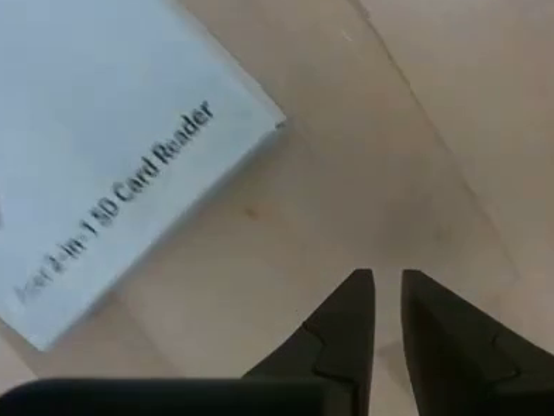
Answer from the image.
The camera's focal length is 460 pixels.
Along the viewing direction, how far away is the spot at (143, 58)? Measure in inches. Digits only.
4.0
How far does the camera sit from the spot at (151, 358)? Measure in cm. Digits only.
13.6
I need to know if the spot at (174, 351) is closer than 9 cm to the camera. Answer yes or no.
No
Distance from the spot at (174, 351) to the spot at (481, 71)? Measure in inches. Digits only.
4.3
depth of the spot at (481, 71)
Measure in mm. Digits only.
99
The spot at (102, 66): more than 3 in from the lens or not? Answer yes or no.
Yes
